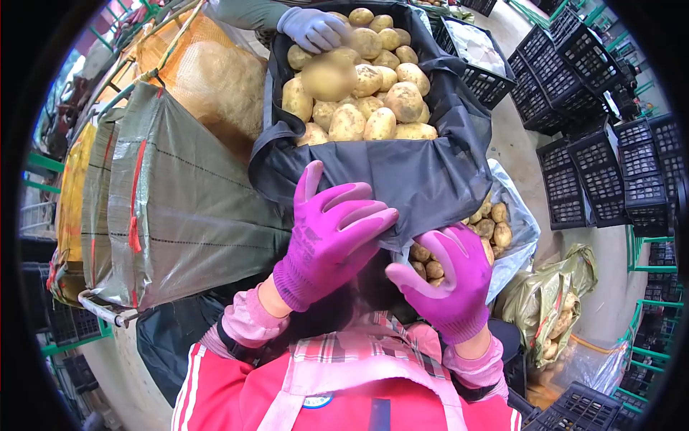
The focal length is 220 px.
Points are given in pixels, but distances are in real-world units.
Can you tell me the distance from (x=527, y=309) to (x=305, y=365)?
0.69m

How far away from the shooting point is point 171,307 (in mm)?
544

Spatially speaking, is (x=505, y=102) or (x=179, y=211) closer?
(x=179, y=211)

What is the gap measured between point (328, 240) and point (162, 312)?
0.81 metres

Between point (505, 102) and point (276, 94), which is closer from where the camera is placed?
point (276, 94)

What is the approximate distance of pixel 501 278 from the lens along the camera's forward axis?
1.904 feet

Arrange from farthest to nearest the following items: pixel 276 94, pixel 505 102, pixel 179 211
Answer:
pixel 505 102 > pixel 276 94 > pixel 179 211

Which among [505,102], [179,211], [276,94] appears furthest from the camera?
[505,102]

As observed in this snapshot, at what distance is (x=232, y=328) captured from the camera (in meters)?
0.25

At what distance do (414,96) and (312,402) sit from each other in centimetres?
45.7

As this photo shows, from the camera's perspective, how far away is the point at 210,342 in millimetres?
250

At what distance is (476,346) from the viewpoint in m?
0.21

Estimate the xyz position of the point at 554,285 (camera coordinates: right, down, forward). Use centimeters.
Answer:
(64.0, 17.0, 47.1)

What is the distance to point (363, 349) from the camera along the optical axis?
0.845 feet

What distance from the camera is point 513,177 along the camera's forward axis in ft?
2.92

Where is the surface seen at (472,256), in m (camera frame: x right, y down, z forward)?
(0.112, 0.023, 0.188)

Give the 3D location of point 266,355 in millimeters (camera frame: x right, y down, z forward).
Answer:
(-135, 187, 279)

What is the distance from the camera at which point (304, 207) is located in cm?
22.8

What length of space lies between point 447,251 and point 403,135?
0.25 m

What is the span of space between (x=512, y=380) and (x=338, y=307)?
0.93 meters

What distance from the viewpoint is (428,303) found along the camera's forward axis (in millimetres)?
197

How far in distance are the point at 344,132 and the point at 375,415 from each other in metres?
0.39
